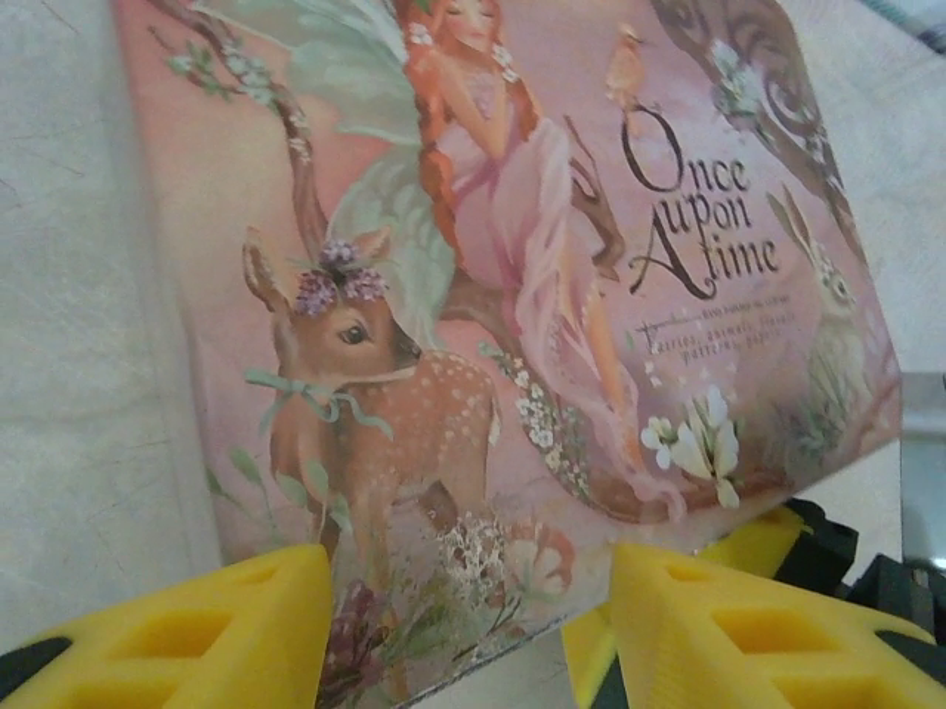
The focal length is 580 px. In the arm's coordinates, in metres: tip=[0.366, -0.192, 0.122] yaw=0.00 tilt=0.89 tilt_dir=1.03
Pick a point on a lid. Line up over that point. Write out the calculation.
Lid: at (503, 266)
Spot straight below the gripper: (422, 569)
Gap right in the picture ~ 0.017 m
Gap up in the picture ~ 0.063 m
Picture right, in the arm's axes = (cos(yaw), sin(yaw)) = (cos(0.00), sin(0.00)) = (1.000, 0.000)
Picture up, in the arm's axes = (-sin(yaw), cos(yaw)) = (0.000, 1.000)
Move = gap right * picture right + gap up * picture up = 0.017 * (1.000, 0.000) + 0.063 * (0.000, 1.000) = (0.017, 0.063) m
New position = tip + move = (0.366, -0.192) + (0.017, 0.063) = (0.383, -0.129) m
Distance to move = sqrt(0.017**2 + 0.063**2) = 0.065 m
Lined up already (within 0.02 m)? 0.065 >= 0.02, so no
